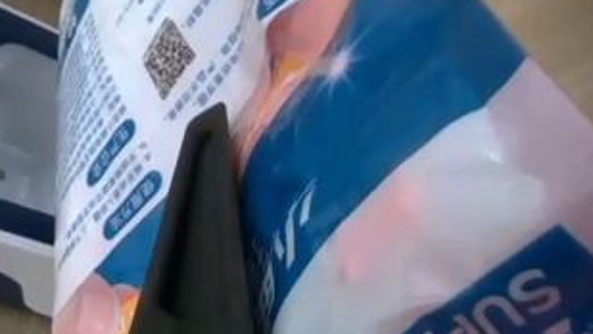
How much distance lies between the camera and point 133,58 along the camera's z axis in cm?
13.8

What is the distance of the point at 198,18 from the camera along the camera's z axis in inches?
4.89

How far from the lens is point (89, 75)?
148 mm

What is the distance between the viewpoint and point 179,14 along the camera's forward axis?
130 mm

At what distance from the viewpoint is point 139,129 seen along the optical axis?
0.129 m

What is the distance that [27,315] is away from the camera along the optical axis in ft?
0.740

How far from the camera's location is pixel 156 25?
0.135 metres
